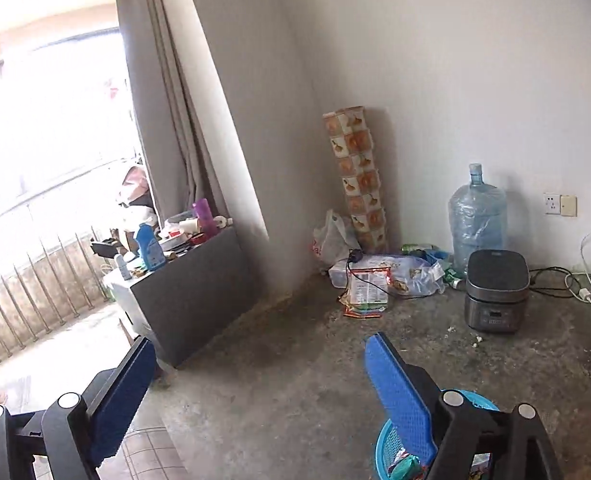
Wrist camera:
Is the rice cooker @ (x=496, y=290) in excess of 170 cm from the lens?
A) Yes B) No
B
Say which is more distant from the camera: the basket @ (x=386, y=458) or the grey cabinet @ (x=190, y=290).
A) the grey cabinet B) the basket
A
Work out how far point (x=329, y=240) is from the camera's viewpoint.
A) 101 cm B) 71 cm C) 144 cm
C
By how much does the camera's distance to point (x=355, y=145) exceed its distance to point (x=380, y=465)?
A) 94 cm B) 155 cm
A
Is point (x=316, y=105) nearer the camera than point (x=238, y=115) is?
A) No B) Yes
A
